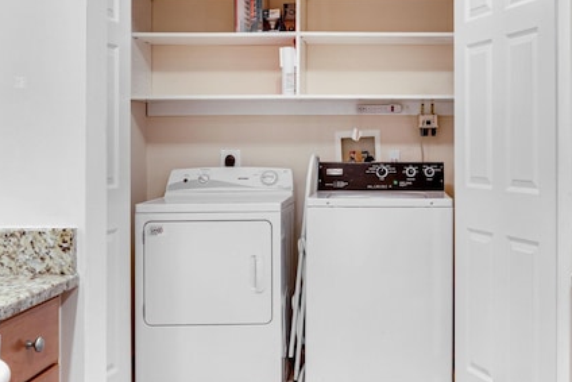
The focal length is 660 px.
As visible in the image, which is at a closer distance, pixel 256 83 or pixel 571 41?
pixel 571 41

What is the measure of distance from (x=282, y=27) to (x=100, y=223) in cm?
200

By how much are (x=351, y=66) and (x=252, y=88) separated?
1.79ft

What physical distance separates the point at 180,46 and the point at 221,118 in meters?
0.45

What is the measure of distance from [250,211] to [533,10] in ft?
4.72

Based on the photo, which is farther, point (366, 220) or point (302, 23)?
point (302, 23)

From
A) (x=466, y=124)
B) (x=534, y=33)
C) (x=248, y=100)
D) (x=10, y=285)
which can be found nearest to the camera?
(x=10, y=285)

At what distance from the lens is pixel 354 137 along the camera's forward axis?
3.54 meters

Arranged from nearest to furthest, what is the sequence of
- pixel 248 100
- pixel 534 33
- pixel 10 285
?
pixel 10 285, pixel 534 33, pixel 248 100

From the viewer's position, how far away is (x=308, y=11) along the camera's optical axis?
11.7 ft

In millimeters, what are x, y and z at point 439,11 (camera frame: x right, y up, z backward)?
(818, 959, -3508)

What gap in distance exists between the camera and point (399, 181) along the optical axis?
3.34m

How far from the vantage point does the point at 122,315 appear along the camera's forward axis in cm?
283

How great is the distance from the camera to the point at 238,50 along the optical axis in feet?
11.8

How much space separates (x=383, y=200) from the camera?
9.59ft

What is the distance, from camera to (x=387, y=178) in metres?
3.35

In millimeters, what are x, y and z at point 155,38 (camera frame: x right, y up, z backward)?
(-661, 774, -3356)

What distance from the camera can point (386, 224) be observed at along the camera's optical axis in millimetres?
2927

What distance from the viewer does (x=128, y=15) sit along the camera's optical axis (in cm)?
289

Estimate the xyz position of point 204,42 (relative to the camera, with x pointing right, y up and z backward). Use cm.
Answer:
(-43, 78, -347)

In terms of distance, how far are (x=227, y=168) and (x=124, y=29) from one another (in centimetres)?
95

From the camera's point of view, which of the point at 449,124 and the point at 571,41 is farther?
the point at 449,124

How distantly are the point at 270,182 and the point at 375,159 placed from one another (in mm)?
580
